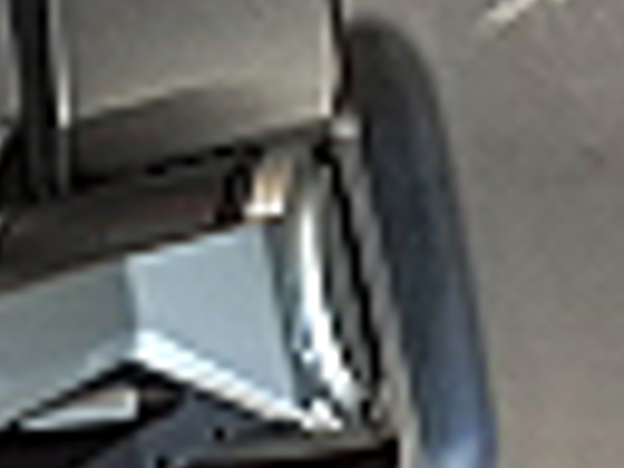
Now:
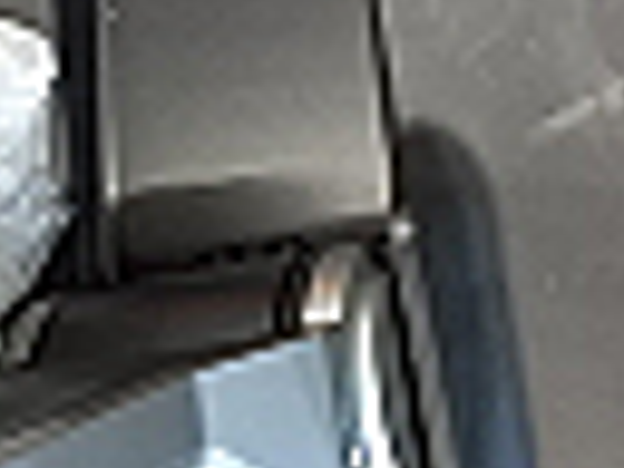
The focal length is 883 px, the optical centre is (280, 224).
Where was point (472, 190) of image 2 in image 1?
[417, 86]
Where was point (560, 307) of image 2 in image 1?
[504, 199]
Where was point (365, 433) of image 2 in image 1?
[306, 315]
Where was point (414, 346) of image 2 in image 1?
[359, 241]
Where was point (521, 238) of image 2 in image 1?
[466, 133]
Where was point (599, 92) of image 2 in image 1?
out of view
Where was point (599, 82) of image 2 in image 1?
out of view
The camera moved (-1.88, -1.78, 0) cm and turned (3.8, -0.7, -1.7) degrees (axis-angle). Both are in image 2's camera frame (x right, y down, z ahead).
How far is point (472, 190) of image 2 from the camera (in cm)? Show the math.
Same point in image 1: (417, 86)
Lens distortion: small
With the camera's turn undone = (417, 86) rotated by (-3.8, 0.7, 1.7) degrees = (430, 149)
Shift in x = 430 - 472 = -42 px
Pixels from centre = 430 - 280 = 150 px
Depth = (focal length * move right - pixels from centre * move ahead) / shift = (883 * (-1.88) - 150 * 0) / (-42) = (-1660.04 - 0) / (-42) = -1660.04 / (-42) = 39.5 cm
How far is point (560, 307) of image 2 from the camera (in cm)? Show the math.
Same point in image 1: (504, 199)
Lens distortion: small
With the camera's turn undone = (504, 199) rotated by (-3.8, 0.7, 1.7) degrees = (515, 264)
Shift in x = 515 - 560 = -45 px
Pixels from centre = 515 - 280 = 235 px
Depth = (focal length * move right - pixels from centre * move ahead) / shift = (883 * (-1.88) - 235 * 0) / (-45) = (-1660.04 - 0) / (-45) = -1660.04 / (-45) = 36.9 cm
